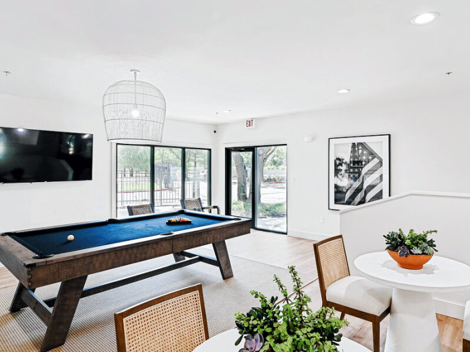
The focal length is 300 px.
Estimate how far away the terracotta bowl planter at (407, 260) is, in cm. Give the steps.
Opposite edges: (386, 251), (432, 256)
Actual span ≈ 30.0 cm
Apparent span = √((432 - 386)² + (256 - 251)²) = 46 px
Depth = focal length × actual span / apparent span = 300 × 30.0 / 46 = 195.7 cm
